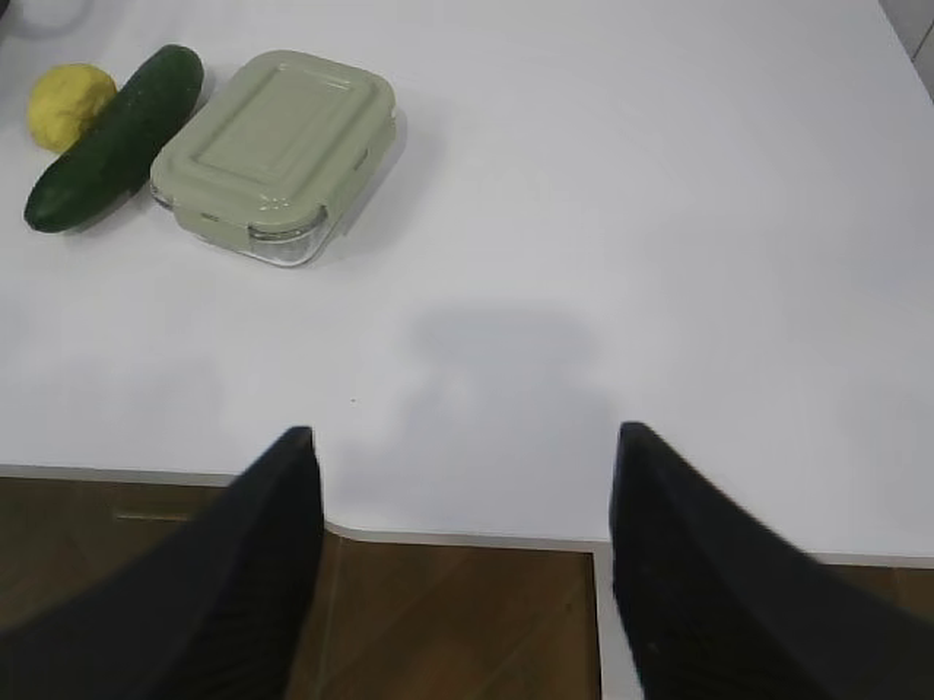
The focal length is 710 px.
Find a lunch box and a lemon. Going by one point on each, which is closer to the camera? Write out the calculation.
Lunch box: at (275, 153), depth ≈ 39.9 cm
Lemon: at (67, 107), depth ≈ 45.1 cm
Depths: 39.9 < 45.1
Answer: lunch box
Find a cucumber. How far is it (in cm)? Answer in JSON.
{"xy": [116, 139], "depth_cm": 43.6}
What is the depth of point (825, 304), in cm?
42.6
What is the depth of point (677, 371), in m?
0.40
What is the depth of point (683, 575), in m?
0.09
